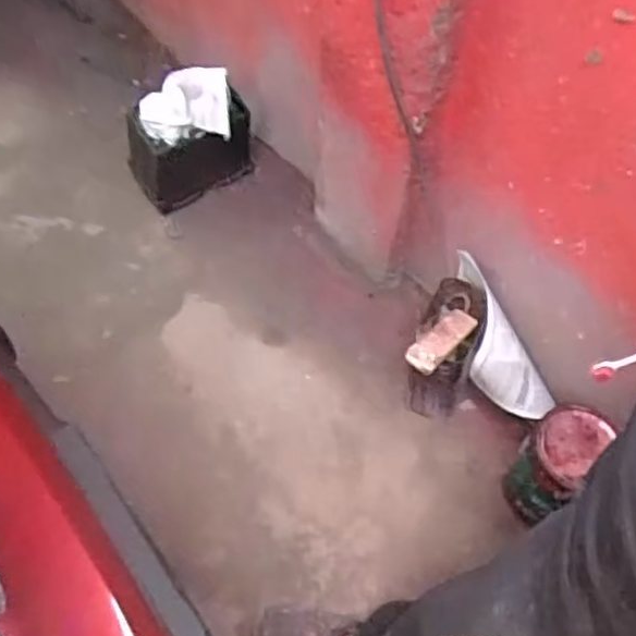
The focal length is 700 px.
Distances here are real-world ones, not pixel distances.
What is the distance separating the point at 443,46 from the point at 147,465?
0.879m

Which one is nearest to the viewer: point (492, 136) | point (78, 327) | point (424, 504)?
point (492, 136)

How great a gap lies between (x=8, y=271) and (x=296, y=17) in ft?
2.780

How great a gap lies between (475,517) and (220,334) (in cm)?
61.3

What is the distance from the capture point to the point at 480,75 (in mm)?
1013

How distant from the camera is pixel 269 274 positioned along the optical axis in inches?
60.45

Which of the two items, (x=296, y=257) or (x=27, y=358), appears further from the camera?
(x=296, y=257)

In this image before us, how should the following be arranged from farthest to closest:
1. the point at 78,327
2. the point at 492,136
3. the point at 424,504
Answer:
the point at 78,327, the point at 424,504, the point at 492,136

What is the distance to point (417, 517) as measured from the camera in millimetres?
1287

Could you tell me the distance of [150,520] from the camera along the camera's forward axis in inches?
49.19

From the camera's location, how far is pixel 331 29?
1.152 meters

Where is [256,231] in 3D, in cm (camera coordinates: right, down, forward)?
(-14.0, -19.7, 158.2)

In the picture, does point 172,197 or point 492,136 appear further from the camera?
point 172,197

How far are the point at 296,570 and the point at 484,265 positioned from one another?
63.7cm

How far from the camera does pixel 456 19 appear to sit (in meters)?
0.952

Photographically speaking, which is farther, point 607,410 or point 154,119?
point 154,119

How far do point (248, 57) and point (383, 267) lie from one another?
580 mm

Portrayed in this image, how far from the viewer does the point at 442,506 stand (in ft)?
4.279

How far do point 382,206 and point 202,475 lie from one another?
60.6 centimetres

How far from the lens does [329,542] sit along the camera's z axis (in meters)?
1.252

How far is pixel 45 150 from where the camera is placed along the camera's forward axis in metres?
1.855

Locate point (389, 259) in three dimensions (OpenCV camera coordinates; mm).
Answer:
(143, -117, 1396)

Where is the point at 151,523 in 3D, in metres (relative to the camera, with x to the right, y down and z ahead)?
(-0.294, 0.363, 1.245)
